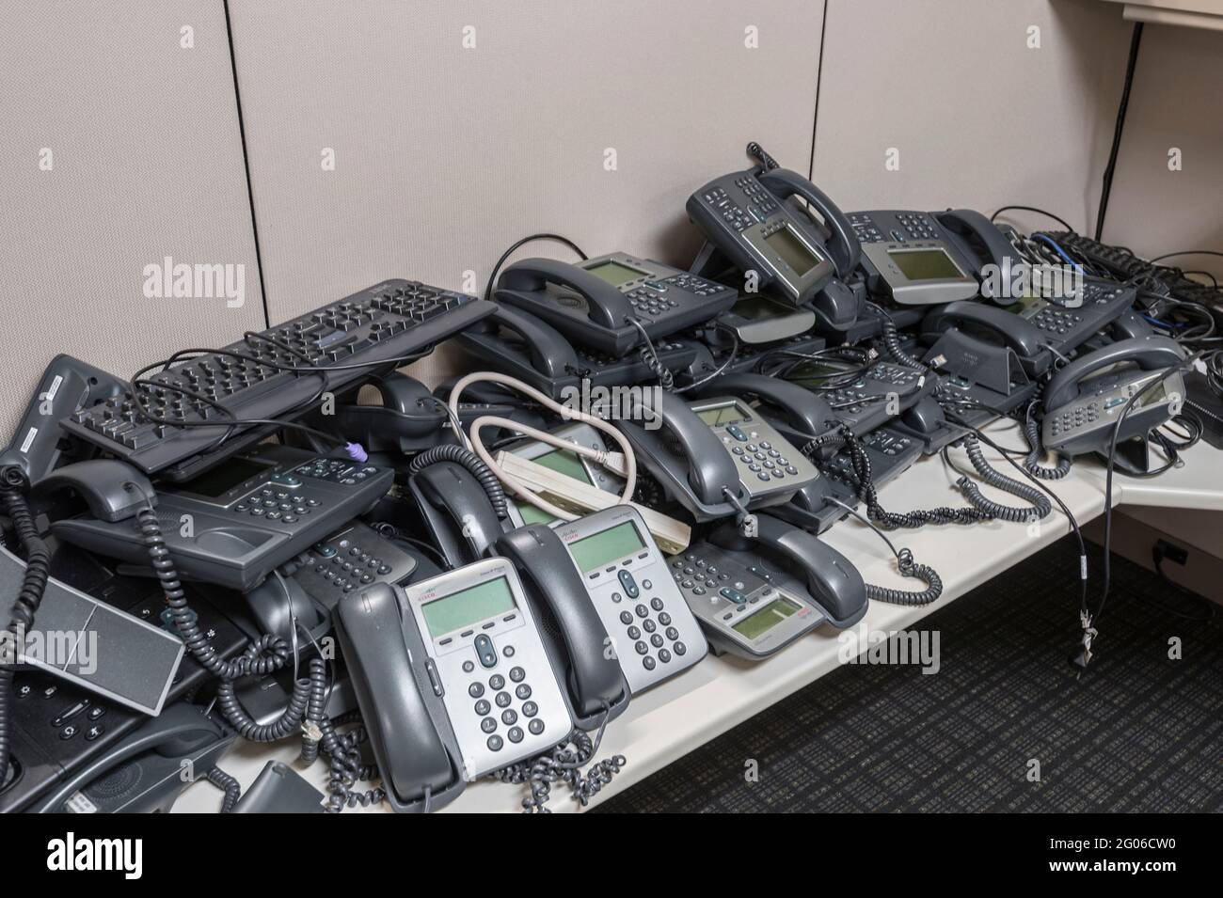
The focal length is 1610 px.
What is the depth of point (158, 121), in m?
1.397
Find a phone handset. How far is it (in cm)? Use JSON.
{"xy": [398, 701], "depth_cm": 118.0}
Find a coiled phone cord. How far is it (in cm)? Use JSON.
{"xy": [207, 653], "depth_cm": 122.5}
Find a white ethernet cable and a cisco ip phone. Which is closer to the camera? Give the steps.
White ethernet cable: pixel (547, 437), depth ≈ 145.5 cm
Cisco ip phone: pixel (221, 510), depth ≈ 127.5 cm
Comparison: 127.5 < 145.5
Answer: cisco ip phone
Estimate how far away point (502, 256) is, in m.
1.672
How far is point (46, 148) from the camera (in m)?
1.348
